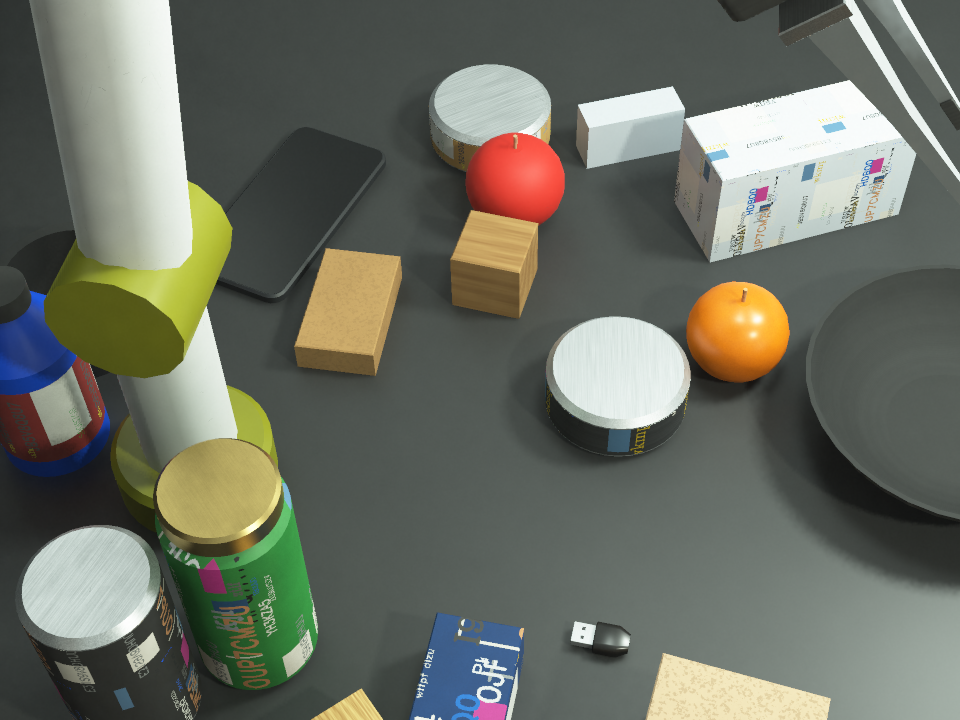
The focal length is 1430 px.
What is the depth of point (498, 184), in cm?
91.7
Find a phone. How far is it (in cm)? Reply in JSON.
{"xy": [295, 211], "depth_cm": 96.4}
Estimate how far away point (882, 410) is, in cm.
85.5
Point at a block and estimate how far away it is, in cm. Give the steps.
Position in the image: (629, 127)
Opposite edges: (576, 137), (683, 116)
Size in pixels = sqrt((683 - 576)^2 + (137 - 116)^2) = 109 px
Actual size: about 7.4 cm
Depth = focal length * actual size / size in pixels = 1430 * 7.4 / 109 = 97.1 cm
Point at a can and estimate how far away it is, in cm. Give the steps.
Position in the image: (616, 386)
Opposite edges: (545, 379), (688, 392)
Size in pixels = sqrt((688 - 545)^2 + (392 - 379)^2) = 144 px
Actual size: about 8.3 cm
Depth = focal length * actual size / size in pixels = 1430 * 8.3 / 144 = 82.4 cm
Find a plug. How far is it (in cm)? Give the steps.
Position in the image: (601, 638)
Opposite edges: (572, 632), (628, 643)
Size in pixels = sqrt((628 - 572)^2 + (643 - 632)^2) = 57 px
Actual size: about 3.1 cm
Depth = focal length * actual size / size in pixels = 1430 * 3.1 / 57 = 77.8 cm
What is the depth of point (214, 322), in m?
0.91
